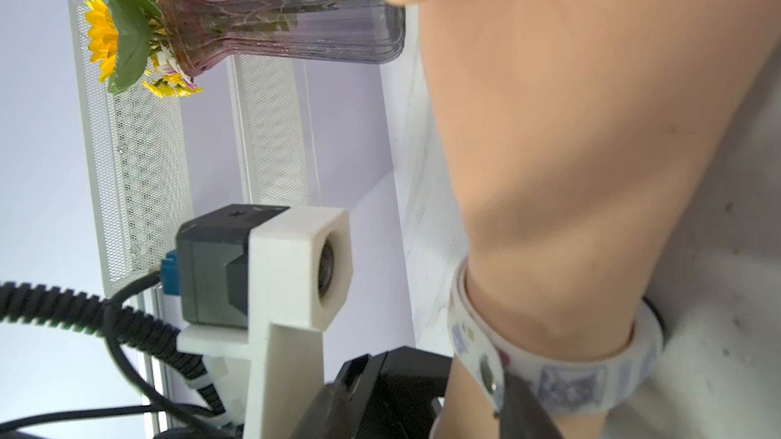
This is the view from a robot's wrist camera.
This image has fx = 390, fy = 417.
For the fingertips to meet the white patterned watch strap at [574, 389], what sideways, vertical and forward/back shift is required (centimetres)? right 3.5 centimetres, up 0.8 centimetres, back 0.2 centimetres
